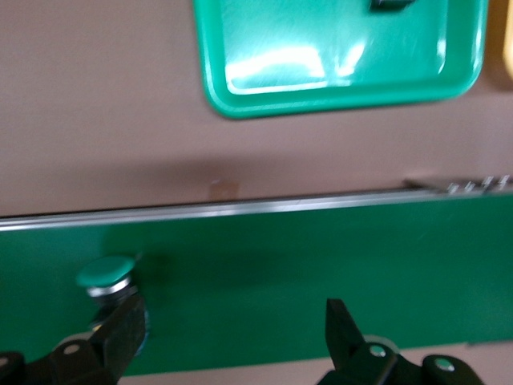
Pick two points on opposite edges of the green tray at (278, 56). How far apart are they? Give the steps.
Physical span ≈ 25.2 cm
Edge pixels: (200, 58), (482, 58)
Span in the image = 482 - 200 = 282 px
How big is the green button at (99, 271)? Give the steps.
Physical span ≈ 3.9 cm
Edge pixels: (80, 271), (129, 271)
Span in the image = 129 - 80 = 49 px
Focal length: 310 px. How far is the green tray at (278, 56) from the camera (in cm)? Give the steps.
Distance from the camera = focal length · physical span / span in the image = 310 · 25.2 / 282 = 27.7 cm
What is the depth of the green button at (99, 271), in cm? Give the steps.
Distance from the camera = focal length · physical span / span in the image = 310 · 3.9 / 49 = 24.7 cm
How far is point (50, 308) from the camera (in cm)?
26.0
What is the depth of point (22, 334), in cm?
26.3
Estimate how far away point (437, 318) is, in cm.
28.5
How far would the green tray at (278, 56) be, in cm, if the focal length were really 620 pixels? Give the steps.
Distance from the camera = focal length · physical span / span in the image = 620 · 25.2 / 282 = 55.4 cm
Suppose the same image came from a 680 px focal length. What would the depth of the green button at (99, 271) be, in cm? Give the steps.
Distance from the camera = focal length · physical span / span in the image = 680 · 3.9 / 49 = 54.1 cm
